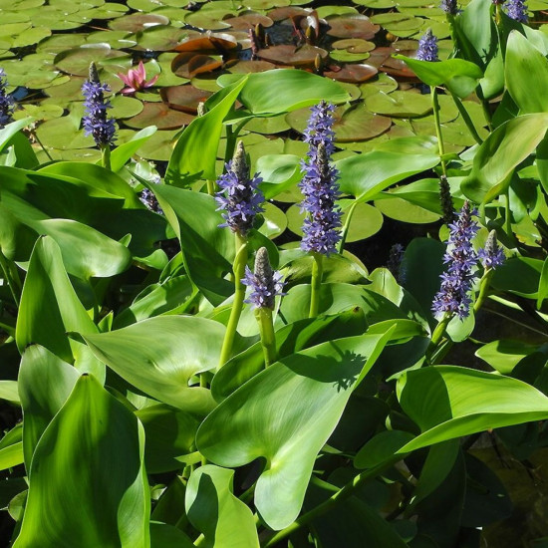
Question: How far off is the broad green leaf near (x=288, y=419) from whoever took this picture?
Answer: 867 mm

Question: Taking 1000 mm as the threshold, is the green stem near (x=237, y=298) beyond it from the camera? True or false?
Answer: False

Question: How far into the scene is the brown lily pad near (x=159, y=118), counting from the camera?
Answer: 1996 mm

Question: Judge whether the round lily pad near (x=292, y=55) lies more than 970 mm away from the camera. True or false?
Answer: True

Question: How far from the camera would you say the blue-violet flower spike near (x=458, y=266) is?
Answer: 935 mm

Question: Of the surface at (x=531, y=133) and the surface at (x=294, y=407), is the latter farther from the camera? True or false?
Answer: False

